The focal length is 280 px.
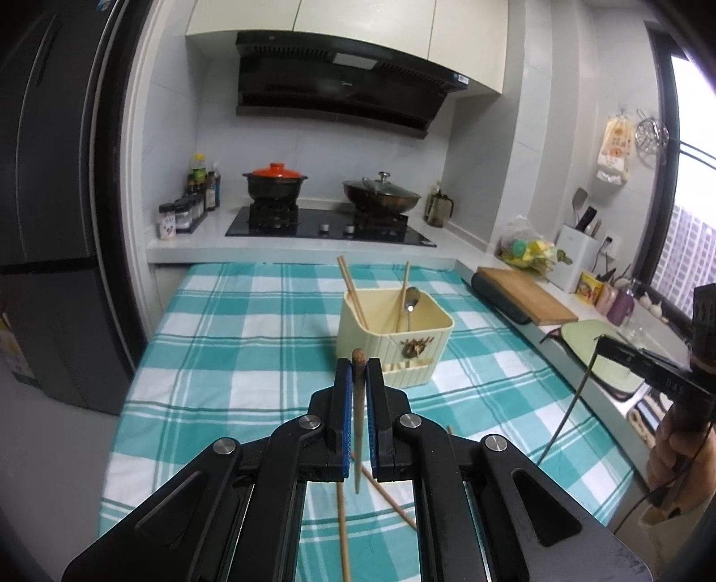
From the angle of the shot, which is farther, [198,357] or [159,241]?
[159,241]

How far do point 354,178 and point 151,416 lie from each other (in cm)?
125.4

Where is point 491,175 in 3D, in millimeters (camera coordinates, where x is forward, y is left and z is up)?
(985, -571, 511)

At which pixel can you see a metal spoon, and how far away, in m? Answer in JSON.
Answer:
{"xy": [411, 300], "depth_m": 0.495}

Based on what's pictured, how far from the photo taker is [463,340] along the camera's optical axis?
587 millimetres

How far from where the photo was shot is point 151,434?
0.266 m

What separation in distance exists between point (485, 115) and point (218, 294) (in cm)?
126.7

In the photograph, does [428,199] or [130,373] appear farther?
[428,199]

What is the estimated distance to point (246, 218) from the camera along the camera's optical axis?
95.7cm

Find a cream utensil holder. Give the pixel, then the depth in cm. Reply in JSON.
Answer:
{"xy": [354, 331], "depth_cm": 39.8}

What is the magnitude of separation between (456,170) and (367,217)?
588 millimetres

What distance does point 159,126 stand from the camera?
56.5 cm

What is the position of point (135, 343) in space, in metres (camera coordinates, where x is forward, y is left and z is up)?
(0.697, 0.734, -0.157)

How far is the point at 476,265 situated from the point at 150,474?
3.334ft

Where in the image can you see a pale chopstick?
(358,430)

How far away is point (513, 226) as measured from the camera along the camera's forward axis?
38.71 inches

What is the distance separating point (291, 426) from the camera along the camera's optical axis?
6.7 centimetres

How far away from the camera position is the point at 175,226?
708 mm

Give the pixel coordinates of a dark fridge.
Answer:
(54, 224)

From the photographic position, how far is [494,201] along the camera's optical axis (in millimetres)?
989

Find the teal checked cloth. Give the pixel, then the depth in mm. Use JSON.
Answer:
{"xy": [224, 340], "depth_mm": 469}

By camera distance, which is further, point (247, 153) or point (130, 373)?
point (247, 153)

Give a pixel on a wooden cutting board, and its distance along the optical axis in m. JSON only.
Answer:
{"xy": [528, 296], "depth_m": 0.684}
